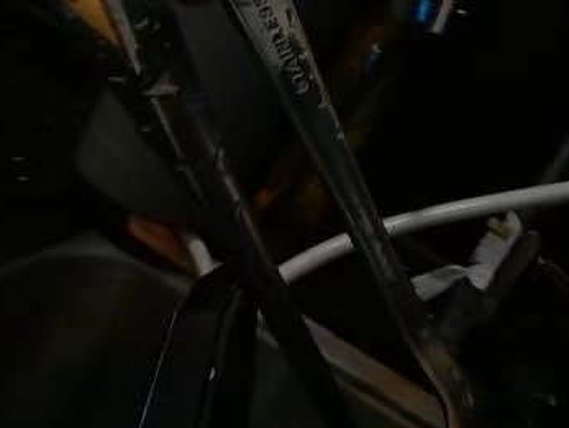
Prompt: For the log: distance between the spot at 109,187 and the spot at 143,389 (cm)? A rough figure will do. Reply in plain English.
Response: The segment joining the spot at 109,187 and the spot at 143,389 has a length of 37 centimetres.

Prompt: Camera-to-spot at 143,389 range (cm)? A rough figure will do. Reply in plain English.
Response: As far as I can tell, the spot at 143,389 is 8 centimetres from the camera.

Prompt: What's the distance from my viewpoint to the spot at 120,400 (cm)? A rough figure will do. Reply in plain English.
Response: Measured from the camera, the spot at 120,400 is 8 centimetres away.

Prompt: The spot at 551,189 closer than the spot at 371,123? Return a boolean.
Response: True

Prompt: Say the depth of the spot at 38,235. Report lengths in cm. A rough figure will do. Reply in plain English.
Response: Measured from the camera, the spot at 38,235 is 40 centimetres away.

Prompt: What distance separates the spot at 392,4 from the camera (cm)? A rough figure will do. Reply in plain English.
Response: From where the picture was taken, the spot at 392,4 is about 45 centimetres away.

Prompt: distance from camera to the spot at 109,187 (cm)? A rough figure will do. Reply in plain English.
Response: The distance between the camera and the spot at 109,187 comes out to 44 centimetres.

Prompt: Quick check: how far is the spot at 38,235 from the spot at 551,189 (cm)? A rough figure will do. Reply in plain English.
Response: A string stretched from the spot at 38,235 to the spot at 551,189 would measure 30 centimetres.

